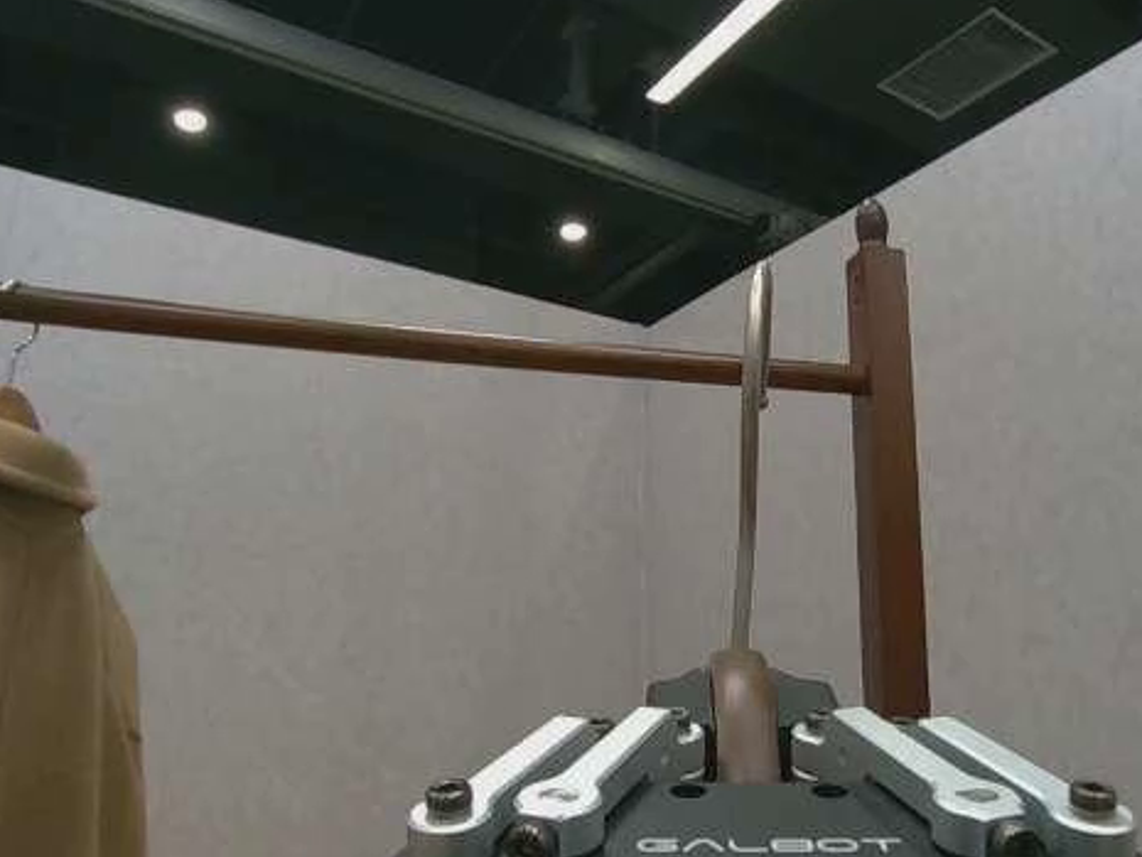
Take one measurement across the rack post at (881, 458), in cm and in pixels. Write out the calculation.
Real size ≈ 4.6 cm
Endpoints: (856, 460), (918, 457)
Size in pixels = √((918 - 856)² + (460 - 457)²) = 62 px
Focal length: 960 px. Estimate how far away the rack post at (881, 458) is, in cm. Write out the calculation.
Depth = focal length · real size / size in pixels = 960 · 4.6 / 62 = 71.2 cm
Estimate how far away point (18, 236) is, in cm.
199.2
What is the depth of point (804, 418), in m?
2.15
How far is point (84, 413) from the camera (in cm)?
199.9
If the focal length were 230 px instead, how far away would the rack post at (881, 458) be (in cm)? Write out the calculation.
Depth = focal length · real size / size in pixels = 230 · 4.6 / 62 = 17.1 cm
